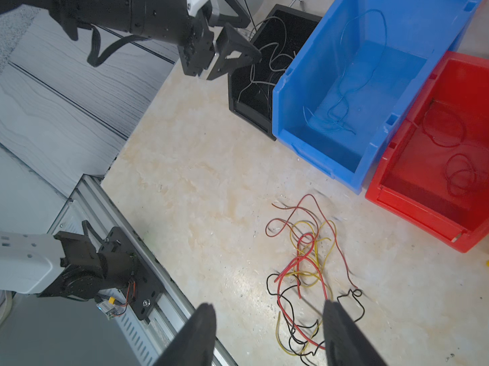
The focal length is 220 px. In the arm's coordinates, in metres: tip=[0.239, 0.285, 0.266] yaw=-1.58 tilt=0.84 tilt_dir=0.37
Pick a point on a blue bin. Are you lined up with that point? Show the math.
Blue bin: at (346, 89)
Going straight down, the gripper lands at: (339, 270)
Gap right in the image ≈ 0.034 m
Gap up in the image ≈ 0.265 m
Image right, in the arm's axes = (cos(yaw), sin(yaw)) = (cos(-1.58), sin(-1.58)) = (-0.009, -1.000)
Image up, in the arm's axes = (-sin(yaw), cos(yaw)) = (1.000, -0.009)
Move = gap right · image right + gap up · image up = 0.034 · (-0.009, -1.000) + 0.265 · (1.000, -0.009) = (0.265, -0.036) m
Goal = tip + move = (0.239, 0.285) + (0.265, -0.036) = (0.504, 0.249) m
Distance to move = √(0.265² + (-0.036)²) = 0.267 m
Lined up (within 0.02 m)? 0.267 ≥ 0.02, so no
